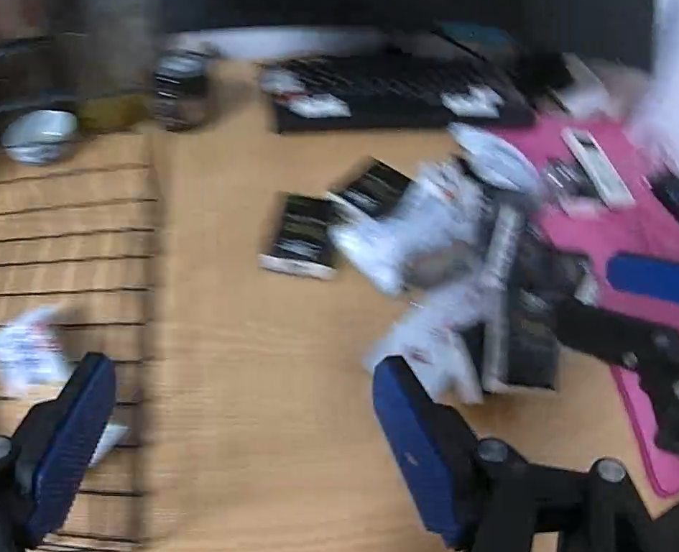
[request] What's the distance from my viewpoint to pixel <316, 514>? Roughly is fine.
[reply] roughly 221 mm
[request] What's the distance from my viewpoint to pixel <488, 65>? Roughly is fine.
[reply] roughly 496 mm
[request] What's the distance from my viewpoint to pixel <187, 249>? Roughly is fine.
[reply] roughly 316 mm
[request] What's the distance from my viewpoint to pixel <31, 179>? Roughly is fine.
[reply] roughly 337 mm
